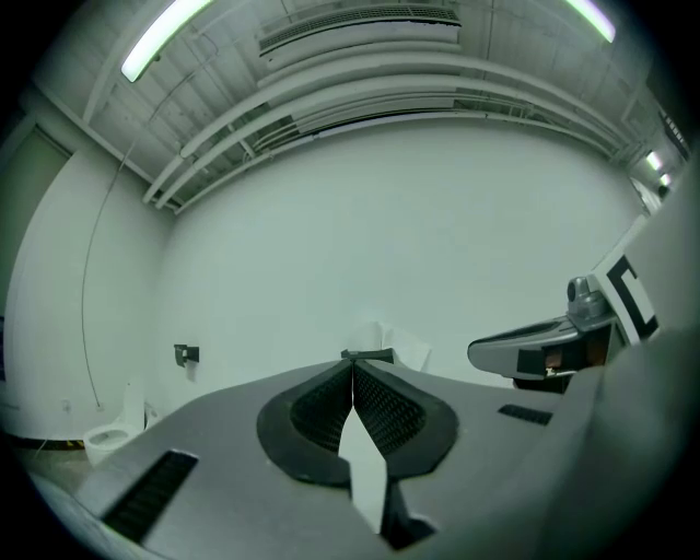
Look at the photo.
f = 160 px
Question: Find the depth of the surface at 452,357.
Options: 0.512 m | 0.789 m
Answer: 0.512 m

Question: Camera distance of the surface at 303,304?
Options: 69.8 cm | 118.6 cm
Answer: 69.8 cm

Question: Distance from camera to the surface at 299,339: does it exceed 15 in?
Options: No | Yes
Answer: Yes

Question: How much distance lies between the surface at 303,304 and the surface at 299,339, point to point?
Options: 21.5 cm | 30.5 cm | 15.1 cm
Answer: 15.1 cm

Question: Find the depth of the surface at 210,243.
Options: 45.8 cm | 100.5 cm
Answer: 100.5 cm

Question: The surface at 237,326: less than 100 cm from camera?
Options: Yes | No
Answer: Yes

